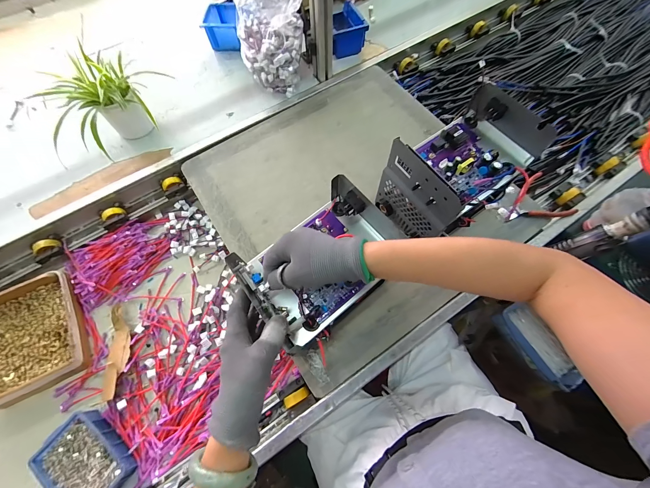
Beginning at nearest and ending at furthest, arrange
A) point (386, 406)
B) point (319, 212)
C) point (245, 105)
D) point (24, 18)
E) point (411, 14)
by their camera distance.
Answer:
1. point (319, 212)
2. point (386, 406)
3. point (245, 105)
4. point (411, 14)
5. point (24, 18)

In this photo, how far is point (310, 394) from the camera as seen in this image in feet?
1.60

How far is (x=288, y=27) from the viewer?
2.115 feet

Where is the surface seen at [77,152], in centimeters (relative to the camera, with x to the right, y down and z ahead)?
(-55.5, -20.4, 62.1)

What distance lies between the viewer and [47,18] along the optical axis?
3.331 ft

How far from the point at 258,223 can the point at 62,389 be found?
506mm

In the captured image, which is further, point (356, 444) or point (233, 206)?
point (233, 206)

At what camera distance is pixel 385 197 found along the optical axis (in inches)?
21.26

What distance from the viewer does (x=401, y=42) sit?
818 mm

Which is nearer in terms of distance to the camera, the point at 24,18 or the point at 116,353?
the point at 116,353

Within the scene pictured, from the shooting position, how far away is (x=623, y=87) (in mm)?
819

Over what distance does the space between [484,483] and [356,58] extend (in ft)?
2.93

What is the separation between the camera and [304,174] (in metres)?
0.63

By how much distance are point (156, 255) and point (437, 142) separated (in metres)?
0.64

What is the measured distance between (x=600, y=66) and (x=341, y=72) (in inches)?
29.43

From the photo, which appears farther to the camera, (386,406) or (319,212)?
(386,406)

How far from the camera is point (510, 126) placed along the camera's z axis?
1.504ft

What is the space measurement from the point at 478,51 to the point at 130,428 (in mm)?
1255

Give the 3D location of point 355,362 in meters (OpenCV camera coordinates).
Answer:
(0.054, 0.208, 0.487)

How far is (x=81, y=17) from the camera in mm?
1014

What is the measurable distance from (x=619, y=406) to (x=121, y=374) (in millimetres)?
722

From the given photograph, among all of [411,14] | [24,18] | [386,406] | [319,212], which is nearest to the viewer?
[319,212]

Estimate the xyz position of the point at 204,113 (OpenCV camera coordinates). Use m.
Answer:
(-0.316, -0.341, 0.727)
